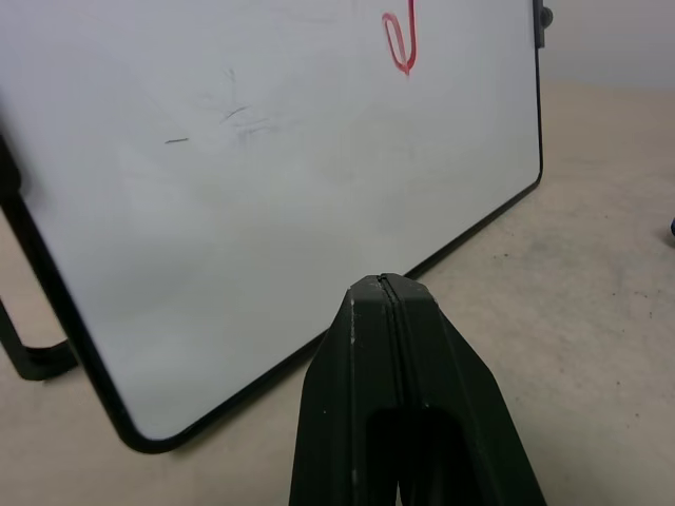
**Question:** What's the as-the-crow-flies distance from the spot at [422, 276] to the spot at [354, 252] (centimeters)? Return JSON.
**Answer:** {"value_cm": 5.5}

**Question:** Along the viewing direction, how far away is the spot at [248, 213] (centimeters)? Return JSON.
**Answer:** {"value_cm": 13.5}

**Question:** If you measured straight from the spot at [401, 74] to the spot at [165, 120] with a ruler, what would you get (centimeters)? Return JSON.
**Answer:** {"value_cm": 10.6}

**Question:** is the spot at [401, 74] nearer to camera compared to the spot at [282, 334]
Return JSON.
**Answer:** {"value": false}

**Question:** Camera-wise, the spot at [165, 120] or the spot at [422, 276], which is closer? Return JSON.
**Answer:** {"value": "spot at [165, 120]"}

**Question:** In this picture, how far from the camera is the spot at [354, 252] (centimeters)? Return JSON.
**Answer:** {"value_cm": 17.1}

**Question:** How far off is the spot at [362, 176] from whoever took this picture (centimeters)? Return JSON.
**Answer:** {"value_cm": 16.9}

